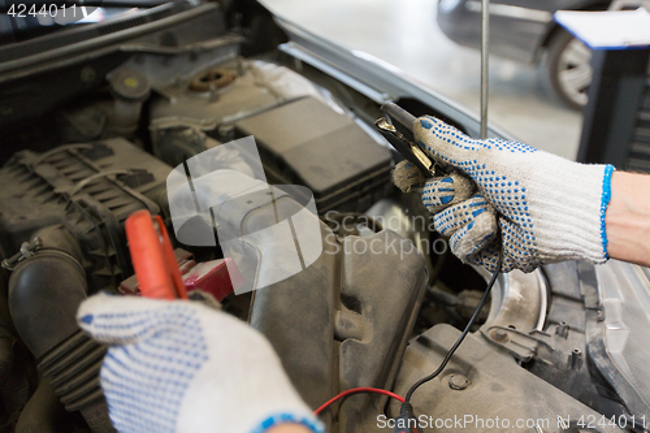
Question: How far away does point (242, 258) sit from the point where this was shot?
(a) 5 ft
(b) 2 ft
(c) 1 ft
(d) 10 ft
Answer: (a)

Question: How far away does the car wheel sit from the point where this was shot?
(a) 14 ft
(b) 21 ft
(c) 6 ft
(d) 9 ft
Answer: (a)

Question: How far away does point (241, 353) sit from the point where this was shot?
(a) 10 ft
(b) 17 ft
(c) 6 ft
(d) 3 ft
Answer: (d)

Question: How far away does point (182, 345) sit from the point where this was shot?
(a) 3 ft
(b) 5 ft
Answer: (a)

Question: How far away does point (39, 324) sit from the point where this was shot?
(a) 1 ft
(b) 5 ft
(c) 2 ft
Answer: (b)

Question: Tell me the distance between point (39, 324) and the car wheel at pixel (570, 69).
(a) 13 ft
(b) 7 ft
(c) 24 ft
Answer: (a)

Question: Between point (182, 345) and point (242, 258), what's the distance?
(a) 4 ft
(b) 2 ft
Answer: (b)

